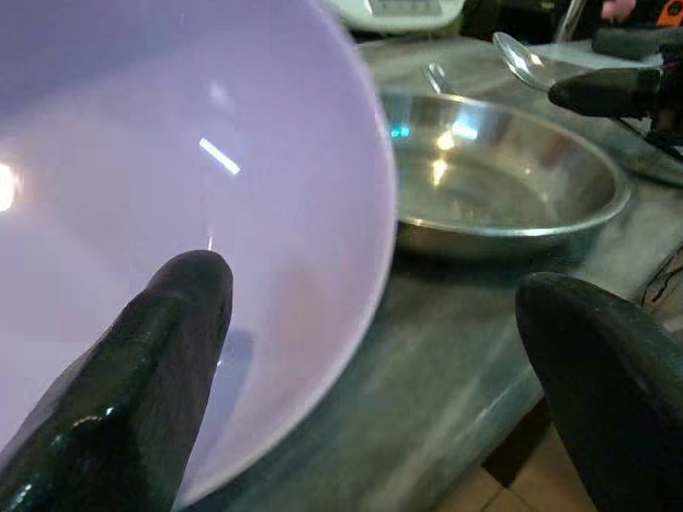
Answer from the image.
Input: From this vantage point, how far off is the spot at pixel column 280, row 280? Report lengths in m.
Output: 0.134 meters.
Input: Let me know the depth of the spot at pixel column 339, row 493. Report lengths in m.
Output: 0.104 meters.
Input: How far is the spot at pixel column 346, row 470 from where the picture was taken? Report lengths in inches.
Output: 4.3 inches.
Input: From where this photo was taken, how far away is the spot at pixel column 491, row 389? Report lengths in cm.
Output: 13.4 centimeters.
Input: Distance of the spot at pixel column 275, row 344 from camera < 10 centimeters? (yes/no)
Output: No.
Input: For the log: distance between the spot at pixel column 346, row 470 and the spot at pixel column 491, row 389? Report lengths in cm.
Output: 5.2 centimeters.
